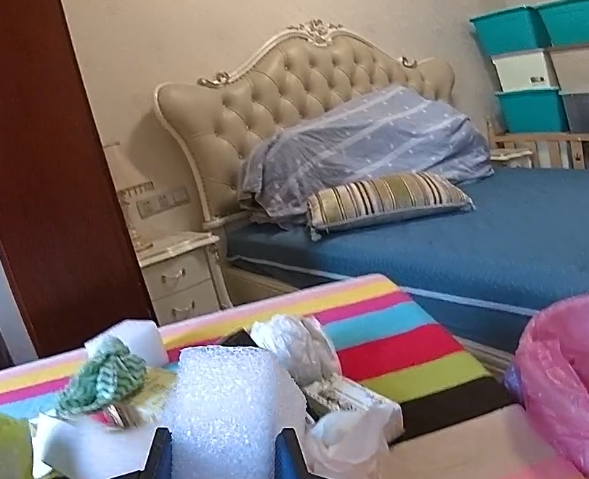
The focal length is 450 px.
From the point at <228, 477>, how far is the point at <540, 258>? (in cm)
97.4
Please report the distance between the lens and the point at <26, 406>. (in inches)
17.0
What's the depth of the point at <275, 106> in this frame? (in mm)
2252
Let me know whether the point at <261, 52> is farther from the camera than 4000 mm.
no
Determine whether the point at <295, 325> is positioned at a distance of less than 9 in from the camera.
no
